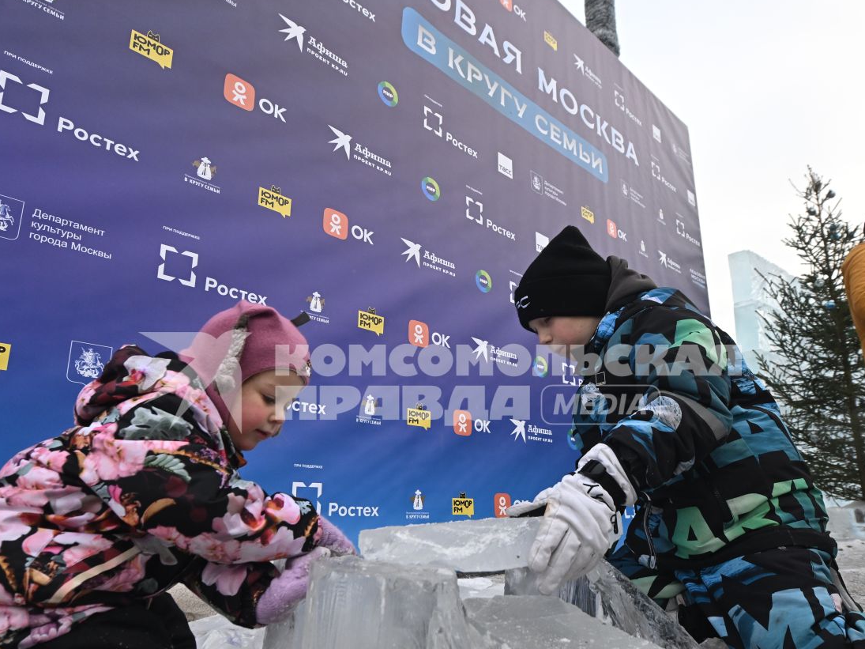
the white glove near (571,530) width, estimated: 0.125m
the girl in floral snowsuit depth from viewpoint: 0.762m
foreground pick, the white glove near (571,530) vs the pink knit hat: the white glove
camera-to-person in dark jacket near (763,527) distance: 0.927m
